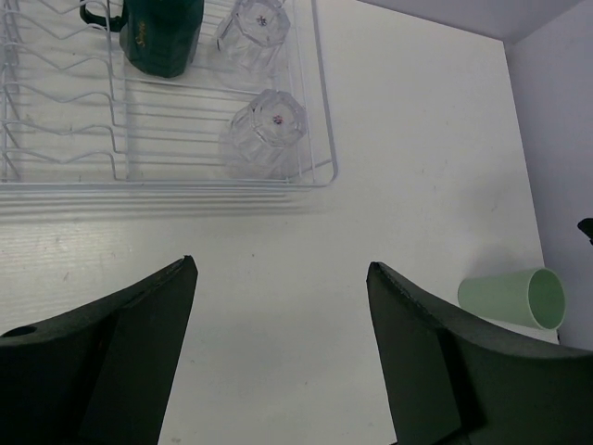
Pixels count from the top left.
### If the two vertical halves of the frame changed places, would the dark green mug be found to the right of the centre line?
yes

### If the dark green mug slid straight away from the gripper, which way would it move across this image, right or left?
left

